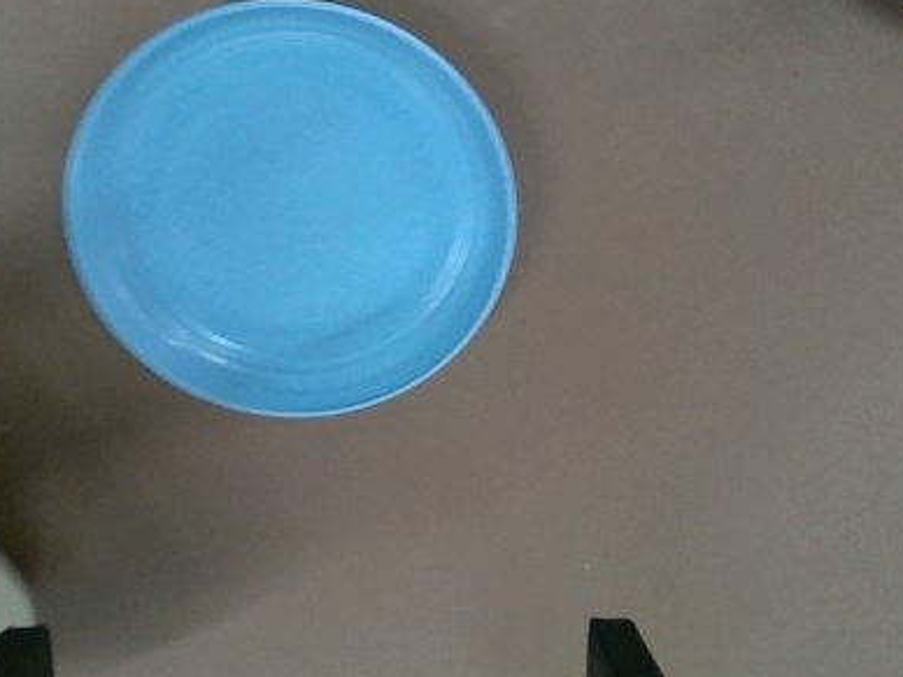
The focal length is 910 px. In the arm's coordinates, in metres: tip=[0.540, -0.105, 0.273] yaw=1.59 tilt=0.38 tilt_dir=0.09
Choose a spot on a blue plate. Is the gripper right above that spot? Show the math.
Blue plate: at (292, 198)
Spot straight below the gripper: (340, 168)
Error right in the image ≈ -0.023 m
Error up in the image ≈ -0.015 m
Image right, in the arm's axes = (cos(yaw), sin(yaw)) = (cos(1.59), sin(1.59)) = (-0.019, 1.000)
Image up, in the arm's axes = (-sin(yaw), cos(yaw)) = (-1.000, -0.019)
Move = error right * image right + error up * image up = -0.023 * (-0.019, 1.000) + (-0.015) * (-1.000, -0.019) = (0.015, -0.023) m
New position = tip + move = (0.540, -0.105) + (0.015, -0.023) = (0.555, -0.128) m
Length of the move = sqrt(0.015^2 + (-0.023)^2) = 0.027 m
Lined up (within 0.02 m)? 0.027 >= 0.02, so no
